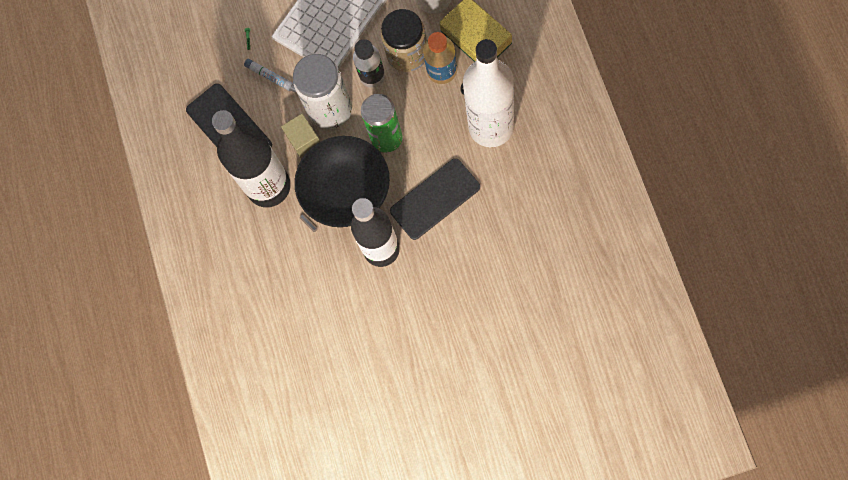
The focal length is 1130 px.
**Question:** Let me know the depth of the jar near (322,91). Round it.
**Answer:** 1.7 meters.

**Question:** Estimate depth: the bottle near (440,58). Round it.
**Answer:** 1.8 meters.

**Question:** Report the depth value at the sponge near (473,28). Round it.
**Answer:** 1.9 meters.

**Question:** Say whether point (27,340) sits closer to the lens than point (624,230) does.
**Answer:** No.

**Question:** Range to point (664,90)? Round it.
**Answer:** 2.5 meters.

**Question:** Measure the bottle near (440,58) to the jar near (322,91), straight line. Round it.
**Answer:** 0.2 meters.

